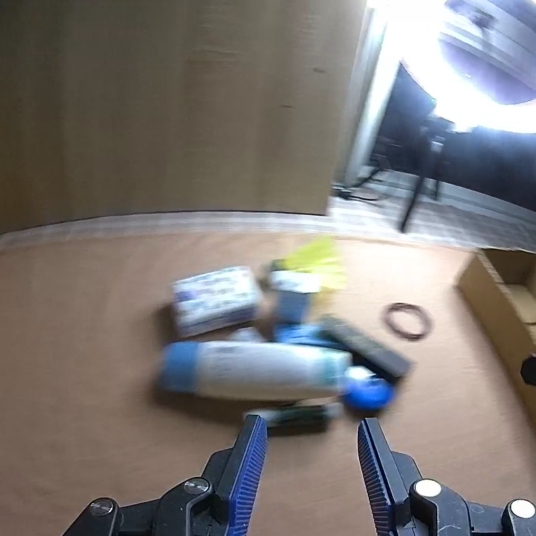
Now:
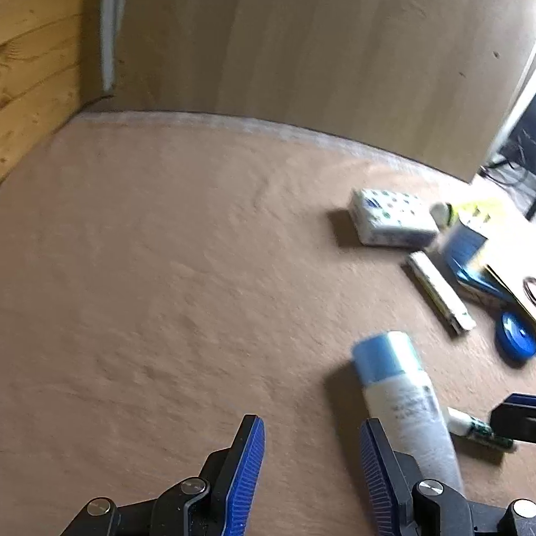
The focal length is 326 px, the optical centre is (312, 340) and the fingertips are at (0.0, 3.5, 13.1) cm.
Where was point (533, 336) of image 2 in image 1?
[386, 379]
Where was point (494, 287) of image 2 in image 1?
[333, 341]
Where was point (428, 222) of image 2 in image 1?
[249, 294]
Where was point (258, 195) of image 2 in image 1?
[102, 310]
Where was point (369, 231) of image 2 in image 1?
[183, 328]
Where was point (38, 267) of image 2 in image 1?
out of view
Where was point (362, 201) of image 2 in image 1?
[174, 297]
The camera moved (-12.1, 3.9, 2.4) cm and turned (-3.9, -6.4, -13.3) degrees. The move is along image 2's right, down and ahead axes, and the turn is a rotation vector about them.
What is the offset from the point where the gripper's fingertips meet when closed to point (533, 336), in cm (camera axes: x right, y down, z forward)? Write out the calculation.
Match in image 1: (386, 379)
Lens distortion: too large to triangulate
Estimated depth ≈ 26.1 cm
Right of the camera ≈ 21.2 cm
Down from the camera ≈ -0.4 cm
Offset = (right, down, depth) − fingertips = (21.2, -0.4, 26.1) − (0.0, 3.5, 13.1) = (21.2, -3.9, 13.0) cm
Between the fingers? no
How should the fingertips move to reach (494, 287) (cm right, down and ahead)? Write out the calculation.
Match in image 1: (333, 341)
Lens distortion: too large to triangulate
Estimated depth ≈ 26.8 cm
Right of the camera ≈ 17.1 cm
Down from the camera ≈ -4.9 cm
Offset = (right, down, depth) − fingertips = (17.1, -4.9, 26.8) − (0.0, 3.5, 13.1) = (17.1, -8.4, 13.7) cm
Between the fingers? no
